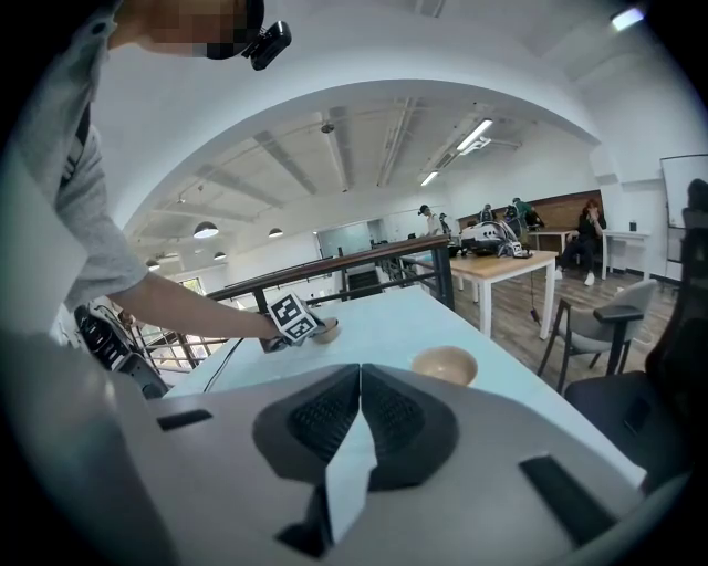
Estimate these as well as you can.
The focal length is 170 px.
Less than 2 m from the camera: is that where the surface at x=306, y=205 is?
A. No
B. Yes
A
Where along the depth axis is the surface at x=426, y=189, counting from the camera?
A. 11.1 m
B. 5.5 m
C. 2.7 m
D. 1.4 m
B
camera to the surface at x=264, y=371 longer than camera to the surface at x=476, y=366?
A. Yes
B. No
A
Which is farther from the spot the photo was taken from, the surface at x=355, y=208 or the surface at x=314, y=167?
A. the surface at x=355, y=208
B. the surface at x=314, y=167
A
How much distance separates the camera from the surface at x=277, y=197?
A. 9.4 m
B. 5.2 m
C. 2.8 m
B
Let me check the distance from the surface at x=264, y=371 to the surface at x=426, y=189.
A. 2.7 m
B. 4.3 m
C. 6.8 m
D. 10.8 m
C
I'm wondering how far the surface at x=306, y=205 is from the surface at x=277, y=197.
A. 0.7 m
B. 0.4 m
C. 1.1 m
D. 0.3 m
C
